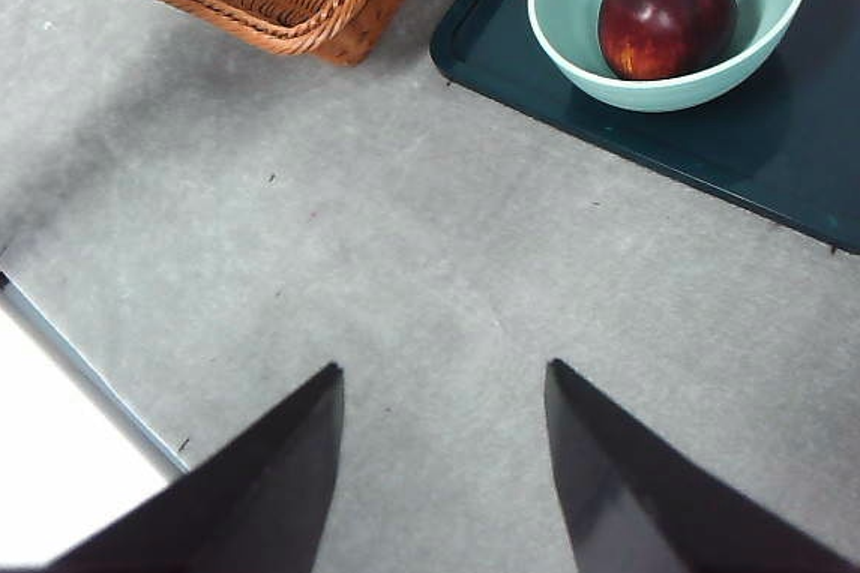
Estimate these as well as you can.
What is the distance that the fingertips are from the tray at (x=805, y=144)? about 25.5 cm
